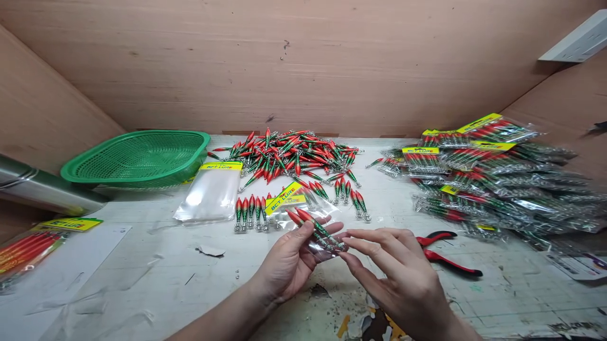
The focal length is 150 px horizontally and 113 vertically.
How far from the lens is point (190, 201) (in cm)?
34.0

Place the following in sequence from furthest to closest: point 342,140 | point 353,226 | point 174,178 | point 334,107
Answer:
point 342,140, point 334,107, point 174,178, point 353,226

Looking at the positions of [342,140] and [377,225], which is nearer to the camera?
[377,225]

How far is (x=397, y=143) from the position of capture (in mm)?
576

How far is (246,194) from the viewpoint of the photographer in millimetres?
385

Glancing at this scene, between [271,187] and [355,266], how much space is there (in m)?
0.287

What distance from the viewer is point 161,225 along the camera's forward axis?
0.319m

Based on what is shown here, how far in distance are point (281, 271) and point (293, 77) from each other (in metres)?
0.493

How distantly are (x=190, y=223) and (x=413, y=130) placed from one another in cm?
74.8

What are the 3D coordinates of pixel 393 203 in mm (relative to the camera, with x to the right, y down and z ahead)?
(243, 112, 381)

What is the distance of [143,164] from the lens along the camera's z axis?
0.461 metres

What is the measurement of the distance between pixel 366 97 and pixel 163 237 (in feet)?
2.149

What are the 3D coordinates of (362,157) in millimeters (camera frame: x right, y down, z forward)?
(228, -66, 533)

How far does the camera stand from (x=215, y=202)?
1.140 ft

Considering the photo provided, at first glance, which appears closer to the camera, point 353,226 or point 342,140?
point 353,226

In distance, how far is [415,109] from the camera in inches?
17.48

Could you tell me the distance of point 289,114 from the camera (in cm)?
44.7

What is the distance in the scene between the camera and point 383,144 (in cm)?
58.5

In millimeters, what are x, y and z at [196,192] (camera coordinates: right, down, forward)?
(-240, 66, 352)

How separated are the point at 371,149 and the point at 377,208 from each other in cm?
32.1

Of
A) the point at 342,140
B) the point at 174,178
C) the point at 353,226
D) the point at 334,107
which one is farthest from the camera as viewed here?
the point at 342,140

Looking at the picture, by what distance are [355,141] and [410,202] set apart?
329mm

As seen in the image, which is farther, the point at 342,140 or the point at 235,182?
the point at 342,140
